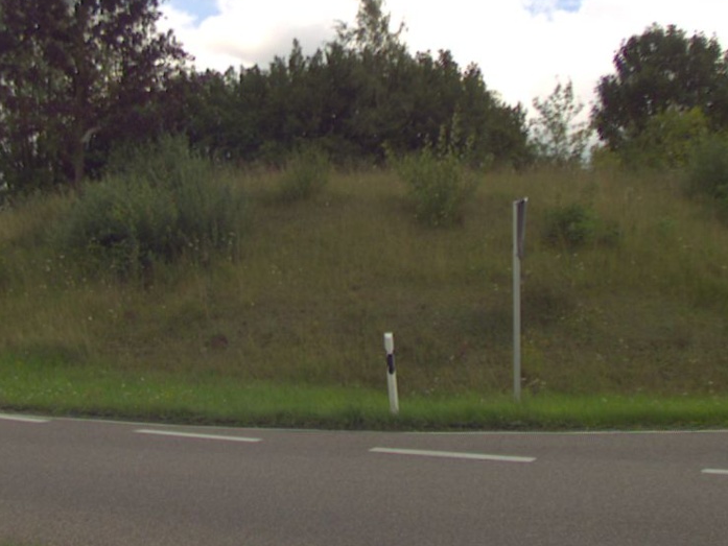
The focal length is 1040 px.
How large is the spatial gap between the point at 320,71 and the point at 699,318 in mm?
17465

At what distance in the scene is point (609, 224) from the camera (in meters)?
22.6

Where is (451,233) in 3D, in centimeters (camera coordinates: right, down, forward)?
(168, -78, 2131)

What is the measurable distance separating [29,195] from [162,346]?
16.9 metres

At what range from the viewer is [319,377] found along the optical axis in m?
16.6

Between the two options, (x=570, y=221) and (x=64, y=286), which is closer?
(x=64, y=286)

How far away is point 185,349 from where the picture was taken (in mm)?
17641

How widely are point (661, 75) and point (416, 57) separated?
1777 centimetres

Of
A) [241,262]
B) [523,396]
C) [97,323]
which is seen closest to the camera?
[523,396]

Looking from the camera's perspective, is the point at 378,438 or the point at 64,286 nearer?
the point at 378,438

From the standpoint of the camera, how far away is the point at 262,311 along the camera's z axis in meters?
18.6

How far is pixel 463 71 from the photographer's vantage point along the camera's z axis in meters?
33.5

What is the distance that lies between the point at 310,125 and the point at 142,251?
12224 mm

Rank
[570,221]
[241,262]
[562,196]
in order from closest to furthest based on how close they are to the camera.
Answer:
[241,262] → [570,221] → [562,196]

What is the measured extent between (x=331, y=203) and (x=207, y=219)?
11.1 ft

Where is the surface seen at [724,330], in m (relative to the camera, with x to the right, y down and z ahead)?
(6.12, 0.96, 19.27)

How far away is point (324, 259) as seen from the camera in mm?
20150

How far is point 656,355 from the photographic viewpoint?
59.3 feet

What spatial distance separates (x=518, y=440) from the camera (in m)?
11.4

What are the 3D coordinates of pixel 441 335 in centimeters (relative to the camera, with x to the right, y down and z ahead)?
(122, 101, 1779)

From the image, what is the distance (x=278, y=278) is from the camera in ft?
64.5

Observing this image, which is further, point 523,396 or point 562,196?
point 562,196

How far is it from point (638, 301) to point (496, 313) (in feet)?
9.46
